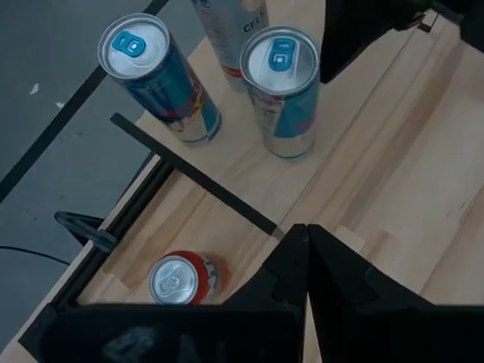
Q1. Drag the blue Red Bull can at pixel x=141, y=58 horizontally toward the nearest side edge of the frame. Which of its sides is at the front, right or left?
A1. Left.

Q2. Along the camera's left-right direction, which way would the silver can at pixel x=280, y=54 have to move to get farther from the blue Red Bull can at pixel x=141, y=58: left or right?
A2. Right.

